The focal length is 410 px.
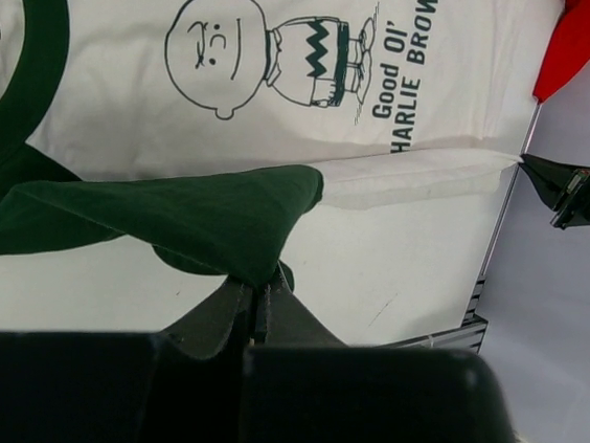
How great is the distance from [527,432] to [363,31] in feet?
2.419

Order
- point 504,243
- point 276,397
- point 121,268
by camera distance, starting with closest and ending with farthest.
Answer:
point 276,397 → point 121,268 → point 504,243

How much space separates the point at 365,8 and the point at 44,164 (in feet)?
1.044

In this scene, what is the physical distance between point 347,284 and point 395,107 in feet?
0.717

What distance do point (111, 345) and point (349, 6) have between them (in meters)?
0.416

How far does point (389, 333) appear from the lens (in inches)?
24.03

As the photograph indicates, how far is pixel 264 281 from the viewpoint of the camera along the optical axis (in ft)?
0.377

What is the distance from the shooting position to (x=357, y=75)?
0.416m

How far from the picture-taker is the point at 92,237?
0.308 meters

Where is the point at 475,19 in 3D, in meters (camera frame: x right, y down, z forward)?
(0.217, -0.243, 0.494)

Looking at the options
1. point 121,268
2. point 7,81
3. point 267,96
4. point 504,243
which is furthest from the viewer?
point 504,243

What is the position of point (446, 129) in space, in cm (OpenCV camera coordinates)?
(19.3, -11.8, 52.8)

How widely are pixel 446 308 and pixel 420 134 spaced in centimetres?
32.7

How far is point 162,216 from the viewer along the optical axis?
6.89 inches

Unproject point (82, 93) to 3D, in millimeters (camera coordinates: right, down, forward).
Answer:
(-148, -89, 276)

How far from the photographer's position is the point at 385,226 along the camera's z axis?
52.1 cm

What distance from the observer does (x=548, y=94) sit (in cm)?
63.2

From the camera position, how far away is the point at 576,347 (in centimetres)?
67.7

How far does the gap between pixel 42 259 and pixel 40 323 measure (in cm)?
5.4

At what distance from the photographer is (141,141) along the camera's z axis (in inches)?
12.22

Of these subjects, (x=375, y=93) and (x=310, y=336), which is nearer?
(x=310, y=336)

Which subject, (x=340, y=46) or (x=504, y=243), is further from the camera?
(x=504, y=243)

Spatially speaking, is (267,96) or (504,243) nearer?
(267,96)
